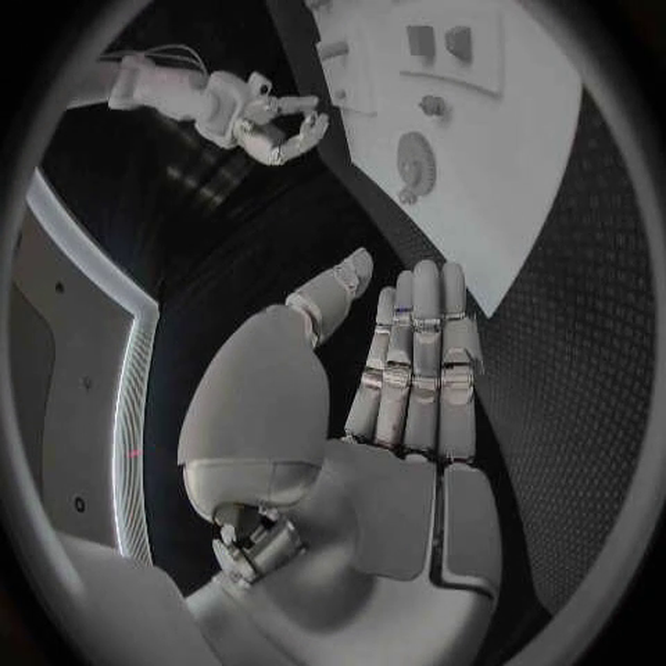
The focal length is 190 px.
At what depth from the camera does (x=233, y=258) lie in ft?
4.071

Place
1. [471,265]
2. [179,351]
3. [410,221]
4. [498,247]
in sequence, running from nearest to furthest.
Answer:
[498,247], [471,265], [410,221], [179,351]

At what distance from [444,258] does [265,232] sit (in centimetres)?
130.8

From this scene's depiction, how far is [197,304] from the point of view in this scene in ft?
3.870

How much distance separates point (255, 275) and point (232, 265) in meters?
0.299

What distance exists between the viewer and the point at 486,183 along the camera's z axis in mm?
107

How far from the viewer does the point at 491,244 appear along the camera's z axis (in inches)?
5.17

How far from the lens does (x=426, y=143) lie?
14.3 centimetres

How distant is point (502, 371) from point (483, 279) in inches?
3.72

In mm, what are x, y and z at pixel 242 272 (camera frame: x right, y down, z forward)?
(-628, -324, 1148)

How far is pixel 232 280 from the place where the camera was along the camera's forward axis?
1.147 metres

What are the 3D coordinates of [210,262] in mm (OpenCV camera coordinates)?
(-1052, -471, 1333)

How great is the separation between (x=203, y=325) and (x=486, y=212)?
139.5cm

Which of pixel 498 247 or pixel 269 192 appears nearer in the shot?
pixel 498 247

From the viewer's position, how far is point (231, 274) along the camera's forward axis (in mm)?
1184

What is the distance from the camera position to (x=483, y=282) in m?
0.162

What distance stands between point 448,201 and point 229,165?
161.5 cm

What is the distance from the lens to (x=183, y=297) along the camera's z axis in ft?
4.222

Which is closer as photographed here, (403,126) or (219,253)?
(403,126)

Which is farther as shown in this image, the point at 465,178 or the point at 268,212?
the point at 268,212

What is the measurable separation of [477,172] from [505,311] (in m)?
0.113

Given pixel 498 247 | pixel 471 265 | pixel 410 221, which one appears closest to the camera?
pixel 498 247

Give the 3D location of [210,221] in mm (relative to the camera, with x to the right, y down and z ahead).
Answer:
(-1059, -754, 1276)
